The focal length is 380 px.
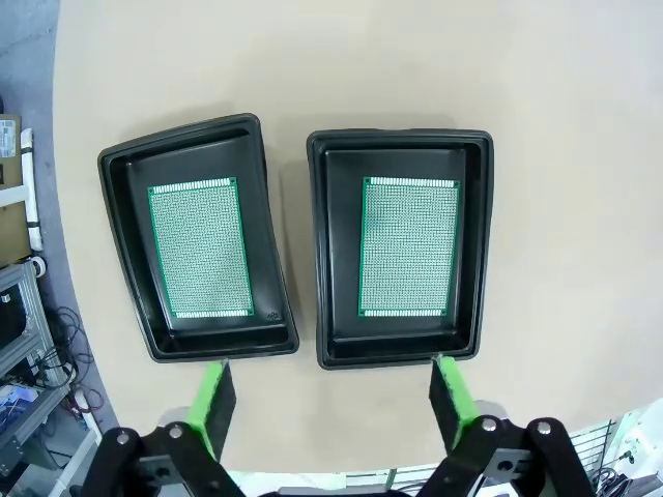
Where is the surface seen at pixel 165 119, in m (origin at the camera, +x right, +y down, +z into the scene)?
(-0.137, -0.111, 0.273)

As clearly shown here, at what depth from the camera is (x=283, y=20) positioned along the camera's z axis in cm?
25.4

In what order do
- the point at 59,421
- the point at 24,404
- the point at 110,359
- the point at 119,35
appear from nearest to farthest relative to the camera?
the point at 119,35 < the point at 110,359 < the point at 24,404 < the point at 59,421

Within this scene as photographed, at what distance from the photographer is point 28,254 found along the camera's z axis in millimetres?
1139

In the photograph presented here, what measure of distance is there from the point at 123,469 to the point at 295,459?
1.100 feet

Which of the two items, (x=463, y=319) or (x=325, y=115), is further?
(x=463, y=319)

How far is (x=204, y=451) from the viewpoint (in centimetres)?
8.8

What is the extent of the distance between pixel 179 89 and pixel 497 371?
396mm

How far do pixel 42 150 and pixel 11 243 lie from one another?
1.235 ft

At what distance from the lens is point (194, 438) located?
9.4 centimetres

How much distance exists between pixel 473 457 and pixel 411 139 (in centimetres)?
22.1

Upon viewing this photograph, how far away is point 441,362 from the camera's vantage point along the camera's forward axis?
0.129 metres

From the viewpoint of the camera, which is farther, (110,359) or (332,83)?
(110,359)

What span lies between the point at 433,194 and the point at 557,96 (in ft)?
0.500

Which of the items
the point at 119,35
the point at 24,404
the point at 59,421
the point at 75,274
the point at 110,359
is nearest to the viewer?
the point at 119,35

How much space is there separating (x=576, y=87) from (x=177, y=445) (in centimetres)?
38.3

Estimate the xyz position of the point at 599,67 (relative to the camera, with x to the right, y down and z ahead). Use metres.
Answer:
(0.258, -0.179, 0.260)

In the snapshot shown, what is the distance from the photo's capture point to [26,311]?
1094 mm

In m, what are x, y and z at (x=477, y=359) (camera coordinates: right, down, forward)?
(0.143, 0.104, 0.339)

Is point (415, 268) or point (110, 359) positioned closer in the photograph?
point (415, 268)

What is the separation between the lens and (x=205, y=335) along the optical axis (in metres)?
0.320

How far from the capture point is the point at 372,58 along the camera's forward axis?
0.264 meters

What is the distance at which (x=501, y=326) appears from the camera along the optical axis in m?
0.329
